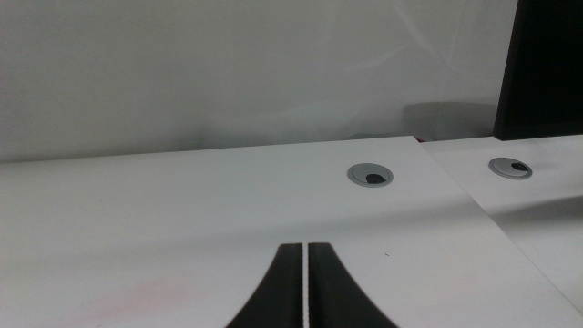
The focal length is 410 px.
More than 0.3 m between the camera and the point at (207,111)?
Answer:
Yes.
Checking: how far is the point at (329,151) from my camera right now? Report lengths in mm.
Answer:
584 mm.
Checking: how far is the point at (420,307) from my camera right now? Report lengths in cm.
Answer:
33.5 cm.
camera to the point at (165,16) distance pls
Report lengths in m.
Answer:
0.489 m.
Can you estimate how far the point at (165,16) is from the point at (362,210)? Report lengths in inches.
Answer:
12.7 in.
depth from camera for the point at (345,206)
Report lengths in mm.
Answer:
461 mm.
